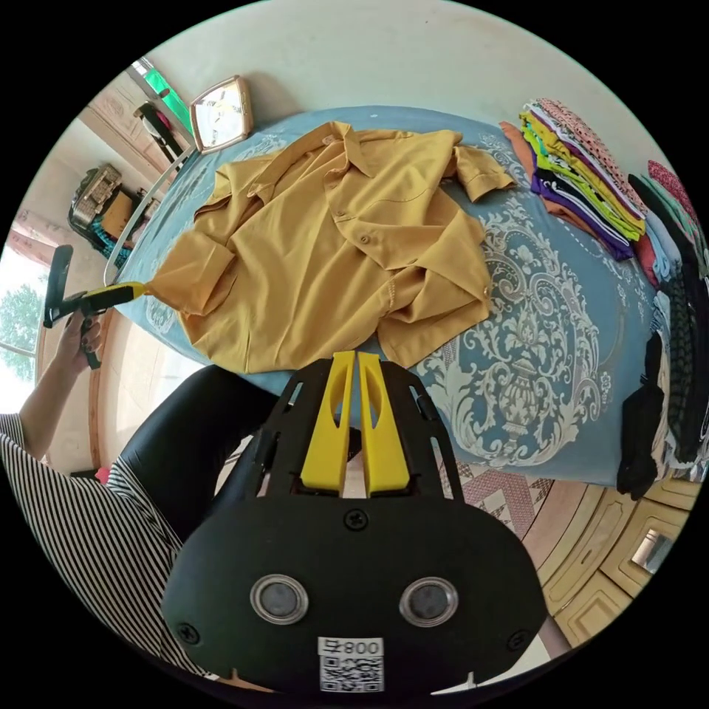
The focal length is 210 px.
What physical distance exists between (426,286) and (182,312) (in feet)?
1.491

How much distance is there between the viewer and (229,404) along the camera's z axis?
33.7 cm

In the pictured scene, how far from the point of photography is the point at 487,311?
256 mm

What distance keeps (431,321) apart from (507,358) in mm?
126

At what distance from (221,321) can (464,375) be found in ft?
1.361

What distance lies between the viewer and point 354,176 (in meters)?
0.335

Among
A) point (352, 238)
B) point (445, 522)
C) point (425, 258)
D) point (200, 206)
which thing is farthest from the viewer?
point (200, 206)

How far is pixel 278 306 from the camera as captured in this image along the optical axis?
31.9cm

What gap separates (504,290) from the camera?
0.267 meters

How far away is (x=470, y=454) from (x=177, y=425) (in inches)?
18.62

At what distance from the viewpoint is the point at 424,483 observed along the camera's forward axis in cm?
5.8

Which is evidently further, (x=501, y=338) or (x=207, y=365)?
(x=207, y=365)

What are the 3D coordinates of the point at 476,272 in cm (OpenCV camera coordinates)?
(16.1, -11.9, 23.6)

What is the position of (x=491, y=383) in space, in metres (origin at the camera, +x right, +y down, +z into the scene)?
(0.188, 0.032, 0.251)

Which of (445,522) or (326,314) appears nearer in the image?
(445,522)

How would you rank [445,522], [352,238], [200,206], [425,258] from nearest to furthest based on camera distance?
[445,522], [425,258], [352,238], [200,206]

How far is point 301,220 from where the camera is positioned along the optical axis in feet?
1.117

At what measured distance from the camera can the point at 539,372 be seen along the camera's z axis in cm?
24.0

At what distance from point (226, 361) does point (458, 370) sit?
364 mm

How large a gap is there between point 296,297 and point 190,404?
27.2cm

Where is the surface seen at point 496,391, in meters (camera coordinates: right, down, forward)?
(0.195, 0.042, 0.248)

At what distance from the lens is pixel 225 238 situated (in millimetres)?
347

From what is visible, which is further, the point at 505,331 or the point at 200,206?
the point at 200,206
